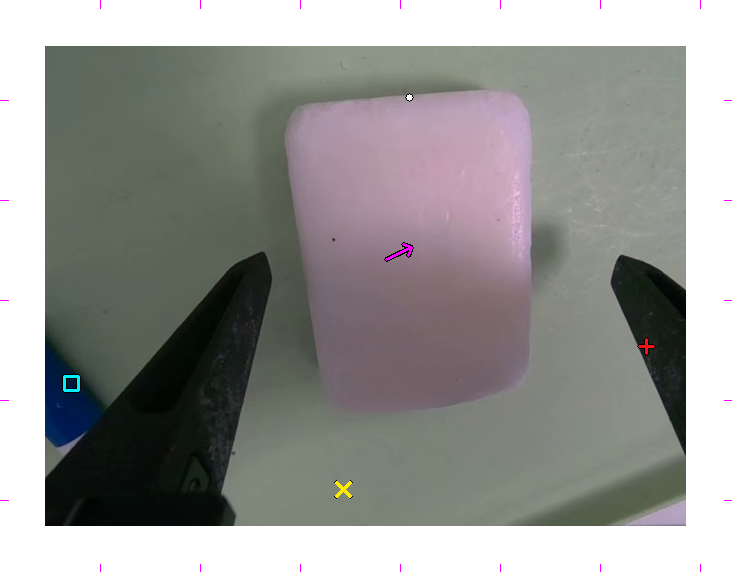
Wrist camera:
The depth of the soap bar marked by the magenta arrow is 115 millimetres.
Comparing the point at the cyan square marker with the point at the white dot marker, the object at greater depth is the point at the cyan square marker.
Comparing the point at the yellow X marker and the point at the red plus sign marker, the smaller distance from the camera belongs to the point at the red plus sign marker.
